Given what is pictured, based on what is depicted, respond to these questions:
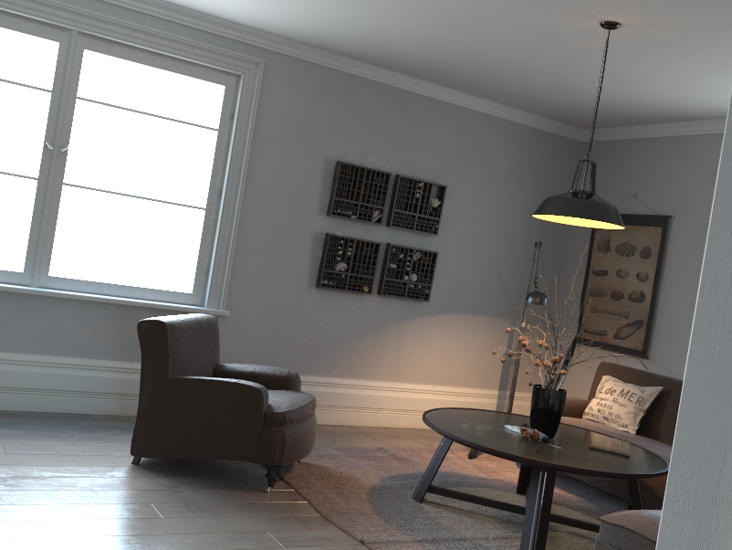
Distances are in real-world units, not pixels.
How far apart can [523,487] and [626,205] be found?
2874 millimetres

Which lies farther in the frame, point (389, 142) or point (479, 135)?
point (479, 135)

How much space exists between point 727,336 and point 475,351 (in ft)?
18.4

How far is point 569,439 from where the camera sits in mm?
4485

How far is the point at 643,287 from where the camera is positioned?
653cm

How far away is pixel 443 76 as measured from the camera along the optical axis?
19.9 ft

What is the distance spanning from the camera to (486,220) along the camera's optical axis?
270 inches

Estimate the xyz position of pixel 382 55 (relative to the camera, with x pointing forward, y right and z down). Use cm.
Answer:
(573, 12, -156)

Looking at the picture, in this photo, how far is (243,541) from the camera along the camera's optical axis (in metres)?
3.48

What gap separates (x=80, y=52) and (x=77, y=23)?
18cm

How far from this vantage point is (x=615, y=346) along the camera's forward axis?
6.69 m

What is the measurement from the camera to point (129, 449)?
4577 millimetres

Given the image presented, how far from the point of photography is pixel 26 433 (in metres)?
4.55

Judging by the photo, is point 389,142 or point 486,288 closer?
point 389,142

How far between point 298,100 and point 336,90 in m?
0.33

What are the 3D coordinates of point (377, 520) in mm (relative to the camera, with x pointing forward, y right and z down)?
(4054, 56, 1221)

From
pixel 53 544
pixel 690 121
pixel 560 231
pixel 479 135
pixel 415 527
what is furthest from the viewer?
pixel 560 231

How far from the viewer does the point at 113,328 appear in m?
5.33

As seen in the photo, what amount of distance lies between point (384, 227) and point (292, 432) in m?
2.46

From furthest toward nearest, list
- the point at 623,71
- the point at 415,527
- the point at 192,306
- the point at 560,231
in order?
the point at 560,231 → the point at 192,306 → the point at 623,71 → the point at 415,527

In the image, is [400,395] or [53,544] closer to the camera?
[53,544]

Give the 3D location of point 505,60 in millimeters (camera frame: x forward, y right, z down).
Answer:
(5400, 924, -1423)

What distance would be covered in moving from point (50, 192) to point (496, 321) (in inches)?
149
